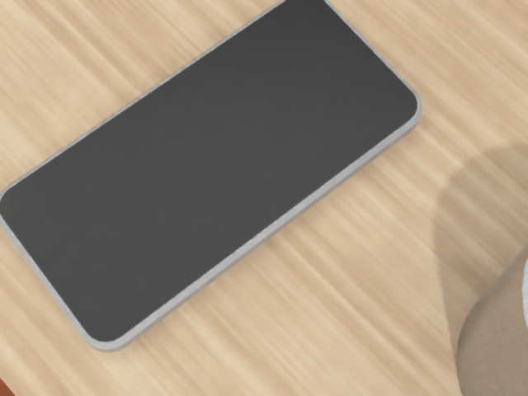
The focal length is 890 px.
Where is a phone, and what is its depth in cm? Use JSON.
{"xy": [205, 168], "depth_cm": 30.6}
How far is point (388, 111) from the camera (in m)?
0.314
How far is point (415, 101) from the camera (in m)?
0.315
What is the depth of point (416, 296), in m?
0.298
